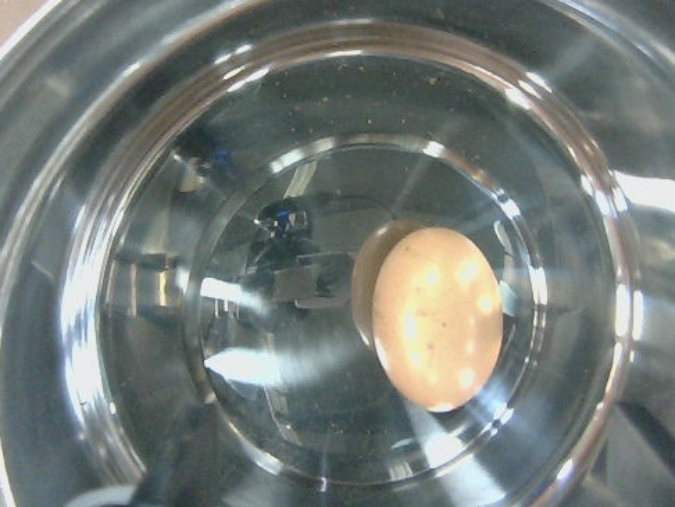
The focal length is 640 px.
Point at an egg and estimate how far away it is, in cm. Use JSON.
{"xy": [436, 317], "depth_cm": 20.5}
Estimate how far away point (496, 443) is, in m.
0.247
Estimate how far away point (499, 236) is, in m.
0.246
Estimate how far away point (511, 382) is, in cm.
25.1
